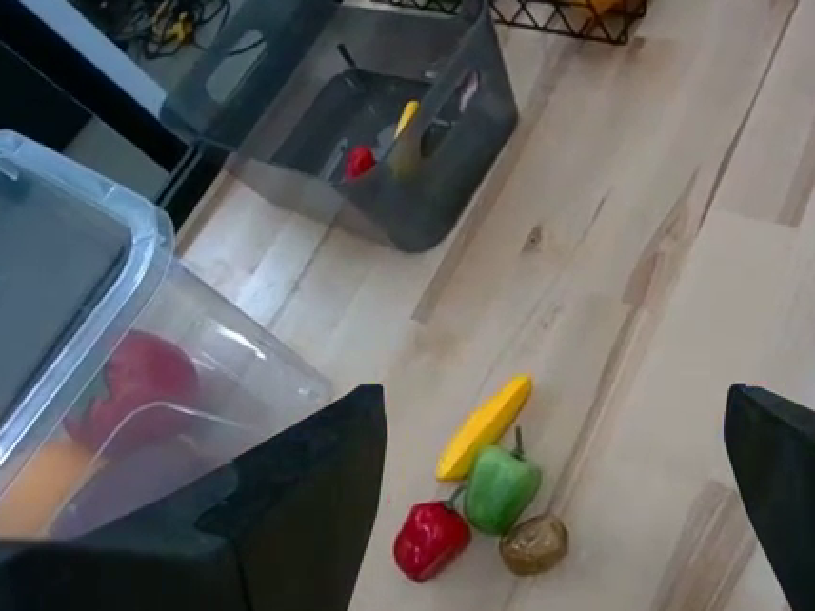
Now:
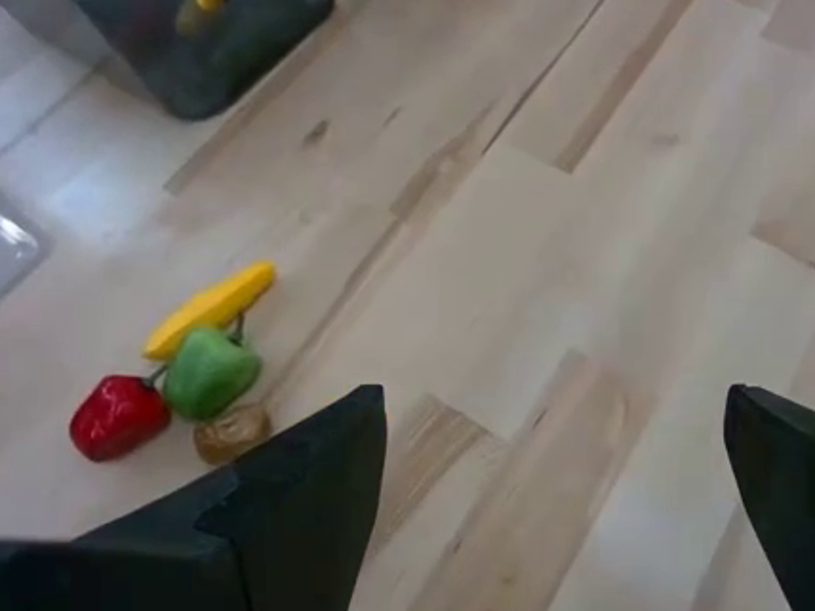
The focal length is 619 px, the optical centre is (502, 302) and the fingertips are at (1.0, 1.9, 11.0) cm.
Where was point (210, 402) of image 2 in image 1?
[508, 518]
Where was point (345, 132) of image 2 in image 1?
[559, 232]
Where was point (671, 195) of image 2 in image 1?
out of view
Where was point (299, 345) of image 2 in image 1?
[570, 449]
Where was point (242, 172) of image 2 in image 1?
[477, 289]
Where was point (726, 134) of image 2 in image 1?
out of view
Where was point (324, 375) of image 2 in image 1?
[602, 476]
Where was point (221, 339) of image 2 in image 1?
[506, 456]
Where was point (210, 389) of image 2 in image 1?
[507, 505]
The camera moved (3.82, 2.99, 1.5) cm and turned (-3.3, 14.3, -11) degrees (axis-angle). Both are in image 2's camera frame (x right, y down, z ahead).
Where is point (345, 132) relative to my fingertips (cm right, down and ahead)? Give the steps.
Match in image 1: (559, 232)
Lens distortion: small
Without the rotation = (559, 232) rotated by (3.3, -14.3, 11) degrees = (420, 193)
Shift in x = 420 - 345 = 75 px
Pixels from centre = 420 - 502 = -82 px
Depth = (focal length * move right - pixels from centre * move ahead) / shift = (619 * 3.82 - (-82) * 1.5) / 75 = (2364.58 - (-123)) / 75 = 2487.58 / 75 = 33.2 cm
Right of the camera = (x - centre x) * depth / focal length = (345 - 502) * 33.2 / 619 = -8.4 cm
Down from the camera = (y - centre y) * depth / focal length = (132 - 302) * 33.2 / 619 = -9.1 cm
From the fingertips = (right, down, depth) - fingertips = (-8.4, -9.1, 33.2) - (1.0, 1.9, 11.0) = (-9.4, -11.0, 22.2) cm
Between the fingers? no
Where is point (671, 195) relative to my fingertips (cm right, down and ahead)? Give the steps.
Match in image 1: out of view, so can't triangulate
Depth by eye ~ 29.8 cm
Right of the camera = (x - centre x) * depth / focal length = (671 - 502) * 29.8 / 619 = 8.1 cm
Down from the camera = (y - centre y) * depth / focal length = (195 - 302) * 29.8 / 619 = -5.2 cm
From the fingertips = (right, down, depth) - fingertips = (8.1, -5.2, 29.8) - (1.0, 1.9, 11.0) = (7.1, -7.1, 18.8) cm
Between the fingers? no
